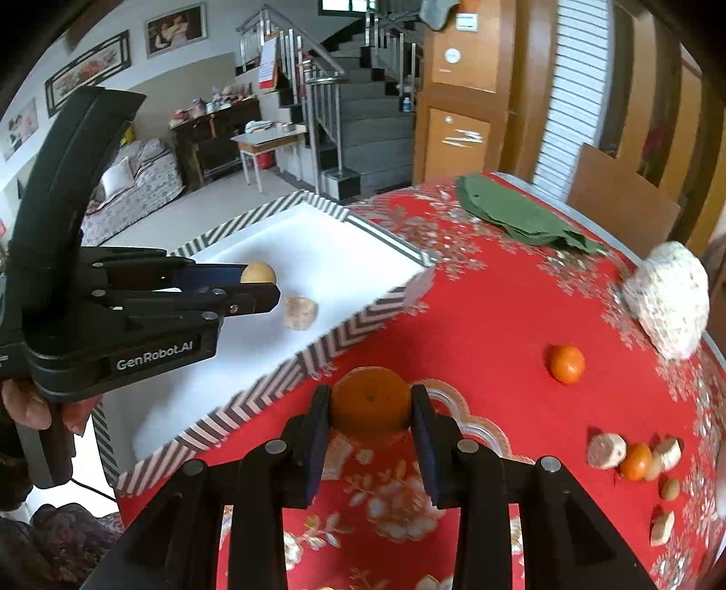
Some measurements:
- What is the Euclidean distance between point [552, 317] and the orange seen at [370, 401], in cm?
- ~24.6 centimeters
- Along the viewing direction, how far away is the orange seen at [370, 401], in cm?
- ~10.2 centimeters
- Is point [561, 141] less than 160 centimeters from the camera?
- Yep
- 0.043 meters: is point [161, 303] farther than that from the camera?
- Yep
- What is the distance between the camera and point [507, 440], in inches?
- ~6.8 inches
